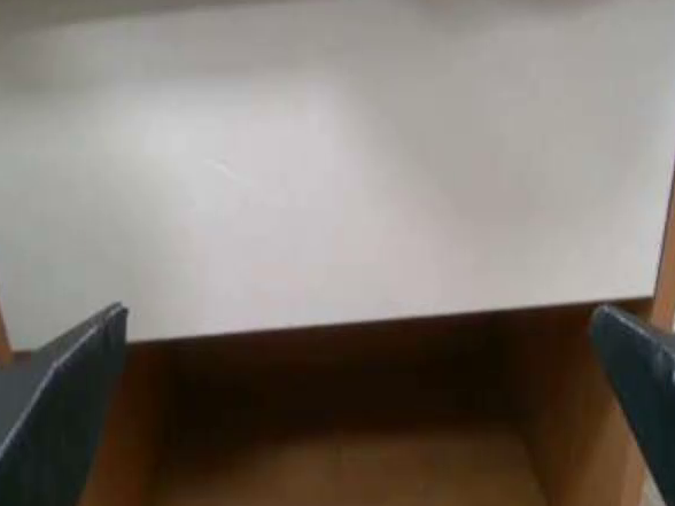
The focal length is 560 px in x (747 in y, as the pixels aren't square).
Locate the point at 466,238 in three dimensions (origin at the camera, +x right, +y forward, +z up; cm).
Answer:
(6.5, 28.9, 0.5)

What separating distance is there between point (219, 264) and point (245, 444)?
30.4 cm

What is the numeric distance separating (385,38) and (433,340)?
1.408ft

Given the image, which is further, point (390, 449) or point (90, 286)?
point (390, 449)

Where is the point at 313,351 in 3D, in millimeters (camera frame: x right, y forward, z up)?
(-29, 650, -87)

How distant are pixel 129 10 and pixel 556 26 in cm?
18.9

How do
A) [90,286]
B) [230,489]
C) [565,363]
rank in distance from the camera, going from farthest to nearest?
[230,489]
[565,363]
[90,286]

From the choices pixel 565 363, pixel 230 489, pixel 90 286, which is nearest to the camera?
pixel 90 286

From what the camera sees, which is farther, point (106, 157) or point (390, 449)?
point (390, 449)

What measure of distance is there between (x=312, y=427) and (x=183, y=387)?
158 mm

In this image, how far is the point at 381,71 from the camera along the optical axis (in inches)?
10.30

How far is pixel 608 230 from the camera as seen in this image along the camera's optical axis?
291mm

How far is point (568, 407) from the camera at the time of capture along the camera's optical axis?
0.44 m

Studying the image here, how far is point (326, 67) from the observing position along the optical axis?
0.854 feet

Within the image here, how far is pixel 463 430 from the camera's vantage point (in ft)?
1.82

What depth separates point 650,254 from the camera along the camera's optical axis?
297 mm

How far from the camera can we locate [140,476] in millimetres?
490

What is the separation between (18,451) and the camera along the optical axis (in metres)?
0.08

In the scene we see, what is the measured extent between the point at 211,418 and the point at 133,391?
4.71 inches

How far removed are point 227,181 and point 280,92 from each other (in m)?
0.04

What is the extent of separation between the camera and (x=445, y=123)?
0.27 meters

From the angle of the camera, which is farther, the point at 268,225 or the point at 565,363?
the point at 565,363

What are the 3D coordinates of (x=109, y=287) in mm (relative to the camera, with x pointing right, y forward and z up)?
(-122, 292, -14)
